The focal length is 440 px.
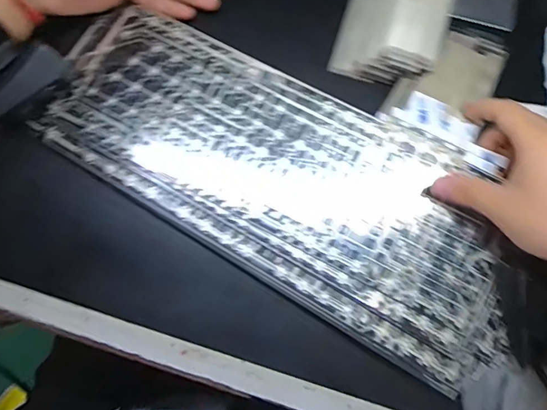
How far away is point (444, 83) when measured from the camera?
1.142ft

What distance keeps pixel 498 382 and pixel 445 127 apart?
192 millimetres

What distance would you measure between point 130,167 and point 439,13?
10.88 inches

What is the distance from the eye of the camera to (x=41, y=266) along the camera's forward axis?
36.0 cm

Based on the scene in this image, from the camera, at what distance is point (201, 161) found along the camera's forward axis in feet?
1.15

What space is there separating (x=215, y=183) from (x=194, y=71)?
0.319 feet

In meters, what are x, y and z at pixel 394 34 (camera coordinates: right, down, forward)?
(0.097, -0.137, 0.342)

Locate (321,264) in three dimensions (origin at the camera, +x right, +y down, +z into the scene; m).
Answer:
(0.037, 0.044, 0.329)

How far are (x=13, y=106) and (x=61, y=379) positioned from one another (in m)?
0.37

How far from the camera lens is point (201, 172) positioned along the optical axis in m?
0.35

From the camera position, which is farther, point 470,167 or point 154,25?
point 154,25

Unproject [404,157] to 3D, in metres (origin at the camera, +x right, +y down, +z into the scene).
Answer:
(0.103, -0.038, 0.336)

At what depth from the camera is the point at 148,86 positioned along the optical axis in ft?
1.20

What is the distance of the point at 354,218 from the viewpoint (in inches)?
13.10

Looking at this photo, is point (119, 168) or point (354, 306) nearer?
point (354, 306)

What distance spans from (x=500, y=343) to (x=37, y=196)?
14.46 inches

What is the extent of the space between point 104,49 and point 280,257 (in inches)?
8.91

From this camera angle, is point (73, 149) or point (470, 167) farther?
point (73, 149)

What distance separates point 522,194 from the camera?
0.856 feet

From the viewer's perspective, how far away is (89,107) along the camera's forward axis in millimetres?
365

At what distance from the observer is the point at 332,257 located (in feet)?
1.08
